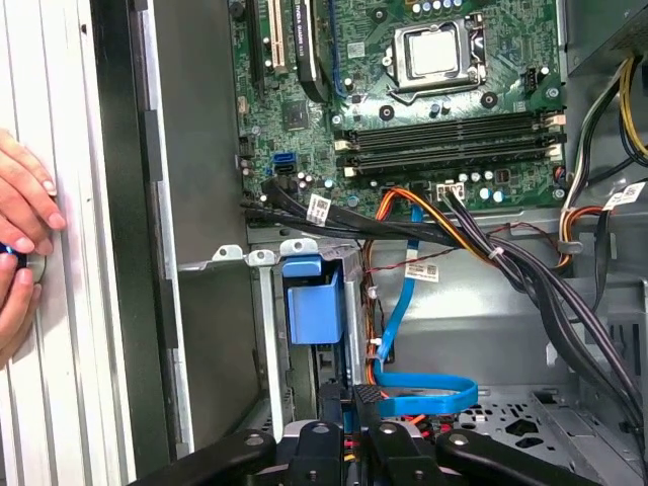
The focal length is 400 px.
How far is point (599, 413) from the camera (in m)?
0.270
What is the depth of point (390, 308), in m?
0.333
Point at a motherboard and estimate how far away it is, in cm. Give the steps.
Position in the image: (368, 96)
Opposite edges: (236, 107), (563, 107)
Apparent size = 563 - 236 = 327 px
Physical size ≈ 24.8 cm
Depth = focal length × physical size / apparent size = 400 × 24.8 / 327 = 30.3 cm
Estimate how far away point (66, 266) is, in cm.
39.0
